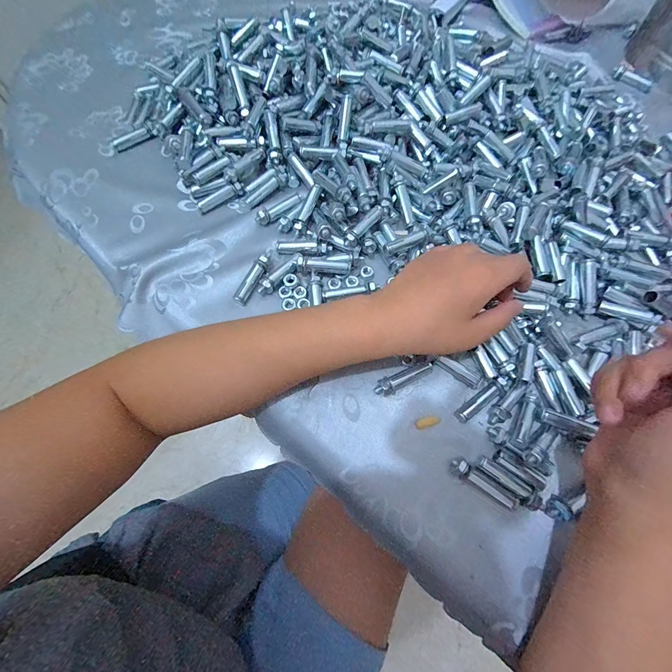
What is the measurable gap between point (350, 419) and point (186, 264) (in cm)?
21.4

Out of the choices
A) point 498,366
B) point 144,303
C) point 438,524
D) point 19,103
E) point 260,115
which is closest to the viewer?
point 438,524

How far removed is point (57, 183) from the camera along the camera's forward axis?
344 millimetres

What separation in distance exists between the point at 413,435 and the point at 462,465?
4.2 cm

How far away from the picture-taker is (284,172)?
1.120ft

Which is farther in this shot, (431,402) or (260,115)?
(260,115)

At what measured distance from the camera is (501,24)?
47.3cm

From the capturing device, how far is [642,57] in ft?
1.42

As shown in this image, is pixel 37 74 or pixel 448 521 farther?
pixel 37 74

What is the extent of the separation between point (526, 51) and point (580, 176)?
198 millimetres

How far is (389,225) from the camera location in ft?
1.07

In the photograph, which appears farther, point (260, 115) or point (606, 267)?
point (260, 115)

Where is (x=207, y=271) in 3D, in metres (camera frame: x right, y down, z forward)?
(-0.125, -0.063, 0.303)

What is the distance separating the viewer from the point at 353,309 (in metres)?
0.22

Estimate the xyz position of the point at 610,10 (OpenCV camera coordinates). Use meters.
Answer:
(0.385, -0.457, 0.438)

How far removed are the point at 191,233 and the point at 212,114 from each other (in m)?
0.14

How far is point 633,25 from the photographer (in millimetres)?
458

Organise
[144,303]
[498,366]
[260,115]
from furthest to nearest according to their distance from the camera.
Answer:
[260,115] → [144,303] → [498,366]

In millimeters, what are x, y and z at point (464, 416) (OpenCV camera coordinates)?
(106, 66, 257)

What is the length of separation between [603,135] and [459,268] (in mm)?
338

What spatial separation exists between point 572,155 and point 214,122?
40.2 cm

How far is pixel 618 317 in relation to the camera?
0.29 m

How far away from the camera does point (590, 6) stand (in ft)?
1.44
